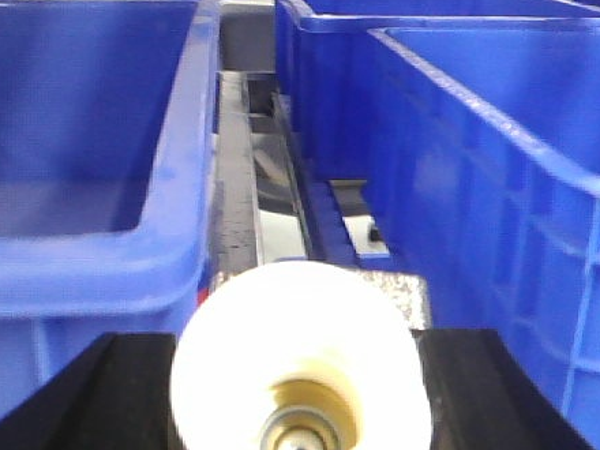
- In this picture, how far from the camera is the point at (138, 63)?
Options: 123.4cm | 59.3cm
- 59.3cm
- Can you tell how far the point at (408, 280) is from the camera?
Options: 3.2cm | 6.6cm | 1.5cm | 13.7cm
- 13.7cm
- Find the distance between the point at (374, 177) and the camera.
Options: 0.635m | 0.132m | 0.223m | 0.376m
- 0.635m
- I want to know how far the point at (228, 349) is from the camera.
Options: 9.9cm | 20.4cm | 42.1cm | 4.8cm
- 9.9cm
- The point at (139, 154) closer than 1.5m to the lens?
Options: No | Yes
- Yes
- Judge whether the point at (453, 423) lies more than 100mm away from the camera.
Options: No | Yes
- No
